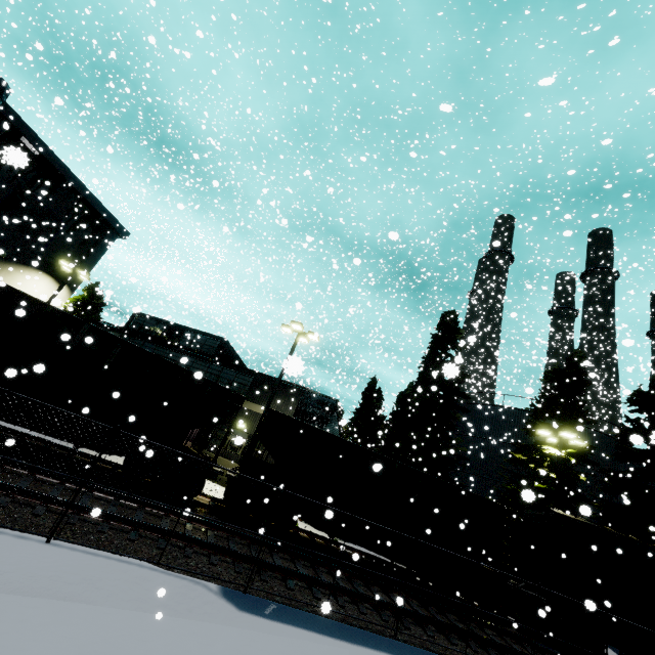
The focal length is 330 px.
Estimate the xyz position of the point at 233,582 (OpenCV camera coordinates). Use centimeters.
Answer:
(-205, 558, 716)

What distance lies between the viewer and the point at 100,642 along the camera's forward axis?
3939 millimetres

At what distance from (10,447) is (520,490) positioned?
996 inches

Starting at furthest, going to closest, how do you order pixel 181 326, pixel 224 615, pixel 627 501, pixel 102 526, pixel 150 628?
pixel 181 326, pixel 627 501, pixel 102 526, pixel 224 615, pixel 150 628

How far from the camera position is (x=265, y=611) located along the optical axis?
7551 millimetres

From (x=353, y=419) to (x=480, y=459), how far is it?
12774 mm

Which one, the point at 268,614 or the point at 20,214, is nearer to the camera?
the point at 268,614

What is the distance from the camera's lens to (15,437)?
39.3 feet

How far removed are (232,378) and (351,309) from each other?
1722 cm

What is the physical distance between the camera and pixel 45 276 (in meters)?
25.5

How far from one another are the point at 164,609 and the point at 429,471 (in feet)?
74.7

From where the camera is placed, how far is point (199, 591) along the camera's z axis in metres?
6.72

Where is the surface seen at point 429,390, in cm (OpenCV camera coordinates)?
(832, 514, 2675)

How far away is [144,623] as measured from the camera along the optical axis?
4.58 meters

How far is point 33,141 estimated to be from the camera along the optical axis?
72.1 feet

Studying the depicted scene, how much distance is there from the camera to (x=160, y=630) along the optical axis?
4.57 metres

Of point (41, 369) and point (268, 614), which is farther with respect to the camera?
point (268, 614)

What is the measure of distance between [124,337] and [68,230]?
9391 millimetres

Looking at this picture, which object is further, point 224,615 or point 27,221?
point 27,221

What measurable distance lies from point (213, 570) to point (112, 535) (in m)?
2.36

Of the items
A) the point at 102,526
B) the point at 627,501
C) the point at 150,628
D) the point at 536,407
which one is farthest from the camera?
the point at 536,407

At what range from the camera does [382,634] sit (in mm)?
7996

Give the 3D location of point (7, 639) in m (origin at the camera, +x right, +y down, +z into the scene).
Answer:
(-3.38, 3.29, 3.46)
